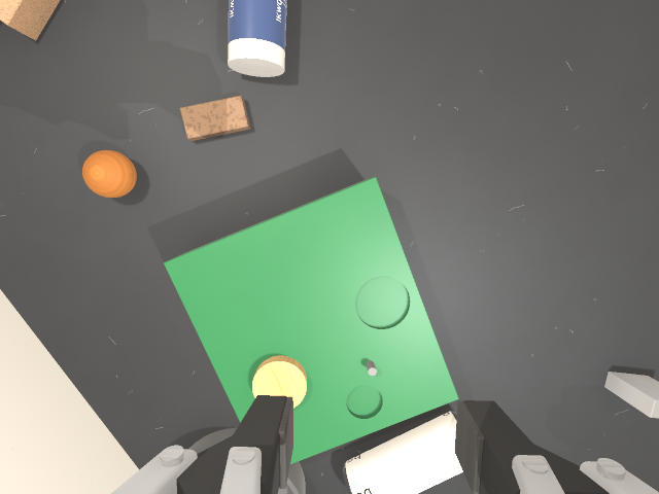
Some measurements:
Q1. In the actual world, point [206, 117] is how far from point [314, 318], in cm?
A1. 20.8 cm

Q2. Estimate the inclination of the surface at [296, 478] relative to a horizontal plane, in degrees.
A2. 90°

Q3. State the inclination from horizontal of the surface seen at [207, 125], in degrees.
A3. 0°

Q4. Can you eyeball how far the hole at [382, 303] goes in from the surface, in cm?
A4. 0.4 cm

